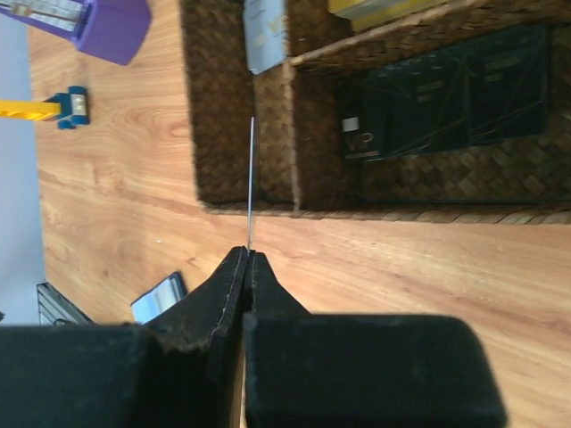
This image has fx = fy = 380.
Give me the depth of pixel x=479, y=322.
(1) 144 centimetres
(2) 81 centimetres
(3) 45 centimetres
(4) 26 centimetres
4

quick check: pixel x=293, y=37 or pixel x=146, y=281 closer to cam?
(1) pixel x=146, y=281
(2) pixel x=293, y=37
2

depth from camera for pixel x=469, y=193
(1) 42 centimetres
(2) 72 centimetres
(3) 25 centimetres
3

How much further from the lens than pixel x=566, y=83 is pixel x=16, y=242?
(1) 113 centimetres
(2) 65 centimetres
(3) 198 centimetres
2

